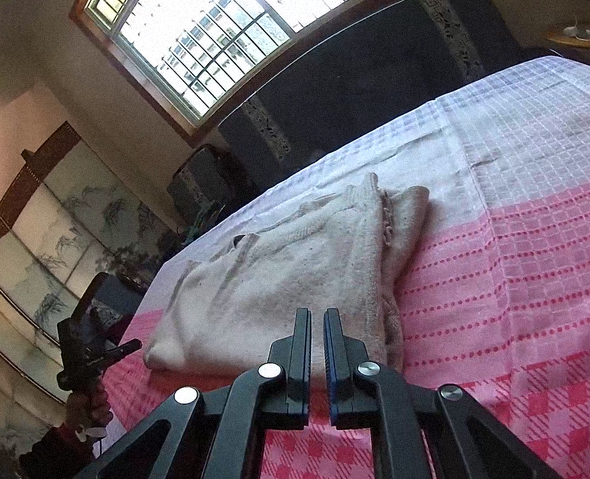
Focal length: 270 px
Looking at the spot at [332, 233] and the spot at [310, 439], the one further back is the spot at [332, 233].
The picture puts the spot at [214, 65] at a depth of 1555 mm.
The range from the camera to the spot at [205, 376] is 299 mm.
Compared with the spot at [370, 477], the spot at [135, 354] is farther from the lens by 416 mm.
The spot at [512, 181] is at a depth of 187 mm.
